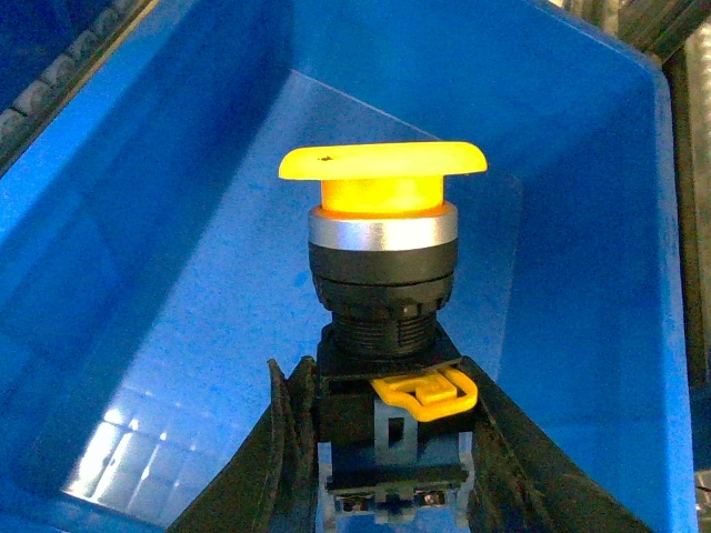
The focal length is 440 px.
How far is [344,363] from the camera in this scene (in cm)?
8.3

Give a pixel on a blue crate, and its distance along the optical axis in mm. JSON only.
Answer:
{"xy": [167, 368], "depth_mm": 299}

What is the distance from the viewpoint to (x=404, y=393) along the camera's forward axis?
7.8 centimetres

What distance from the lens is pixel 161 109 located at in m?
0.23

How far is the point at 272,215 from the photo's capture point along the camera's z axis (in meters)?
0.38

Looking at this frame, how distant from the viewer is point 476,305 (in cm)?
40.8

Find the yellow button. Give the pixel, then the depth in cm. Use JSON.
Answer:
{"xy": [382, 183], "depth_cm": 7.4}

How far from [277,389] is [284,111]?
0.40 metres

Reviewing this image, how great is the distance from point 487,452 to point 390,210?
0.142 ft

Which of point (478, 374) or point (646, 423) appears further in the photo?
point (646, 423)

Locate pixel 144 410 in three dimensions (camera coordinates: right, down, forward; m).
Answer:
(-0.135, 0.089, 0.282)

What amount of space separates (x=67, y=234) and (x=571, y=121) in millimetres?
414

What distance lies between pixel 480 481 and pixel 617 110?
0.42 meters

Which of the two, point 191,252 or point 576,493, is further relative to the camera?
point 191,252

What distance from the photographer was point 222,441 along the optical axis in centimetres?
29.0

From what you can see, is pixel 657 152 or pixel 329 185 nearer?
pixel 329 185

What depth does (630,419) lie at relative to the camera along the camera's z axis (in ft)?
0.78

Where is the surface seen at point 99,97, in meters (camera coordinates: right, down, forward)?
(-0.111, -0.076, 0.189)

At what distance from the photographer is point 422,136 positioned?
481mm
